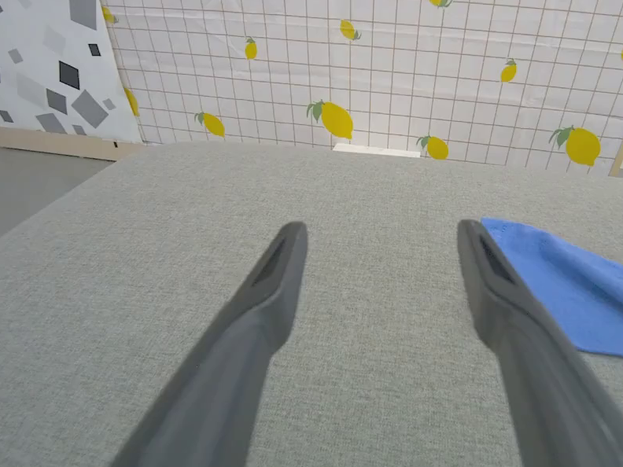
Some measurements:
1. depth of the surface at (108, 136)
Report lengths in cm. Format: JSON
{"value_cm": 117.4}
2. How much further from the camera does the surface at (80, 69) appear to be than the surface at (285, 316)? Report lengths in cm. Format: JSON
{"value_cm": 97.2}
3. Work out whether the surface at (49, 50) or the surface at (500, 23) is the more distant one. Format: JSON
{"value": "surface at (49, 50)"}
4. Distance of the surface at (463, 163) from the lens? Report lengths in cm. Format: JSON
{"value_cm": 40.9}
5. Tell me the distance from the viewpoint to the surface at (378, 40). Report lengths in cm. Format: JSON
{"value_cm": 80.5}
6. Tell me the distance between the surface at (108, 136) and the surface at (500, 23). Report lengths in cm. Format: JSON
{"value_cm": 108.0}
